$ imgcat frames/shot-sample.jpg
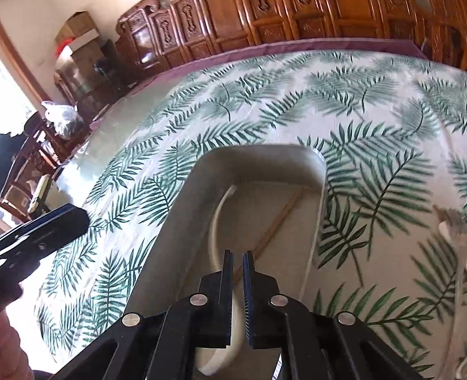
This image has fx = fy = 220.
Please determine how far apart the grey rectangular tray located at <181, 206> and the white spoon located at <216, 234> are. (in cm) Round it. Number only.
5
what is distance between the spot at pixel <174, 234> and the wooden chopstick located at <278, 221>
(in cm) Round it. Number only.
10
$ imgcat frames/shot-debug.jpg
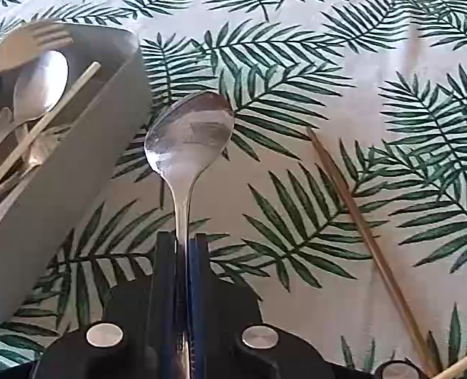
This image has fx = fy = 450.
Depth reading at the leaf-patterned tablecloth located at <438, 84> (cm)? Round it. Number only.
31
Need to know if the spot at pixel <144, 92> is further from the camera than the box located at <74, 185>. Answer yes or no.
Yes.
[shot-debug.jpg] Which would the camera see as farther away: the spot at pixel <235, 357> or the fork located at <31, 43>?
fork located at <31, 43>
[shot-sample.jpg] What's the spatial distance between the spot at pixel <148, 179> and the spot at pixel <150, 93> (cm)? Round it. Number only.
51
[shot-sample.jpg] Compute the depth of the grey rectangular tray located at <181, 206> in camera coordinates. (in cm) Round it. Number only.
19
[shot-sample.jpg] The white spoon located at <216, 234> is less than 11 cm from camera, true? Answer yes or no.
No.
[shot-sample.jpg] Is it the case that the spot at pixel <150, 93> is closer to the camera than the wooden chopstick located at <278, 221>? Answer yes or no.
No.
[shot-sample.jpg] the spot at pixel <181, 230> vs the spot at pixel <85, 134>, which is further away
spot at pixel <85, 134>
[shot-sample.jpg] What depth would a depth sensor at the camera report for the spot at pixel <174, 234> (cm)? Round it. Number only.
18
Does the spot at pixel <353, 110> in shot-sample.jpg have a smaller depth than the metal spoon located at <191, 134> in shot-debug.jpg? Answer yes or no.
No.
